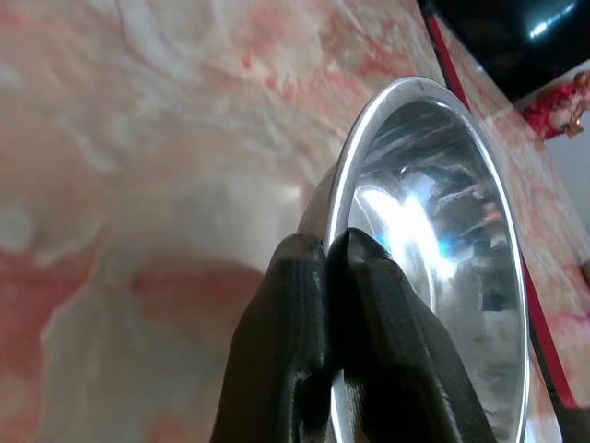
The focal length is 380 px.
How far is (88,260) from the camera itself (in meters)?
0.148

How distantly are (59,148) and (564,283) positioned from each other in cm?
87.5

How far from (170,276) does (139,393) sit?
0.049 m

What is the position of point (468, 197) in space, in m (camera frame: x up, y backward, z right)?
(0.013, -0.203, 0.094)

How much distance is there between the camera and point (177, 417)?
14.7cm

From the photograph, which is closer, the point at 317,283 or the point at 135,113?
the point at 317,283

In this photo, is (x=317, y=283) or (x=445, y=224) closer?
(x=317, y=283)

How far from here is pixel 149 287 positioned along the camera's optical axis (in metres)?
0.160

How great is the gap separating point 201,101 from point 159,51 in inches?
1.45

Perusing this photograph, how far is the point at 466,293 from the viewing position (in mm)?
210

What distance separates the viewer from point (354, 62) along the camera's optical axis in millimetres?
421

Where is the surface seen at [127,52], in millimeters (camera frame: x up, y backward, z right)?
(93, -202, -92)

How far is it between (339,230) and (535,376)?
18.76 inches

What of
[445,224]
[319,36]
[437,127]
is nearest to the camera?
[437,127]

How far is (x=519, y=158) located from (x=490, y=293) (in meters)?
0.898

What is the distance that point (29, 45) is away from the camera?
0.544 ft

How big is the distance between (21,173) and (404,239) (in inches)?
6.92

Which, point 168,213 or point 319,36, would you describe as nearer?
point 168,213

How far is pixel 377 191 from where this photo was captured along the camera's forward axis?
0.185 m

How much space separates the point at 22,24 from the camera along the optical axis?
168 millimetres

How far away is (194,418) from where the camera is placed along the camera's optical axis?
0.151 meters

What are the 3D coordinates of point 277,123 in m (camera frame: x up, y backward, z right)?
(0.071, -0.270, -0.014)

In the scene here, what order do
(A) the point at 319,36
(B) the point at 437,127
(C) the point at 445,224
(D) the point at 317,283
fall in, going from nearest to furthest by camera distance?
(D) the point at 317,283, (B) the point at 437,127, (C) the point at 445,224, (A) the point at 319,36
